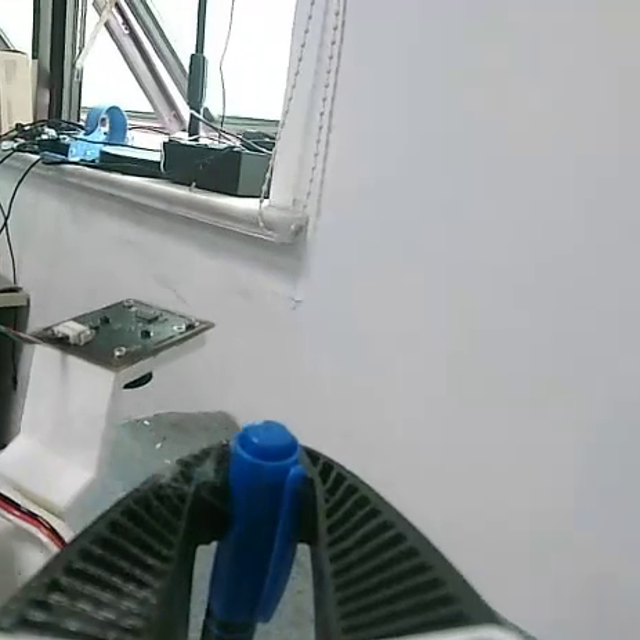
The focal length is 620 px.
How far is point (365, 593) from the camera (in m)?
0.087
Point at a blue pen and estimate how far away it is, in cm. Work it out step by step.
Location: (260, 513)
Edge pixels: (222, 540), (294, 552)
Size in pixels = √((294 - 222)² + (552 - 540)²) = 73 px
Actual size ≈ 1.4 cm
Depth = focal length · actual size / size in pixels = 620 · 1.4 / 73 = 11.9 cm
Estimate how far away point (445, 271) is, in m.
0.563
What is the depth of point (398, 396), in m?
0.610
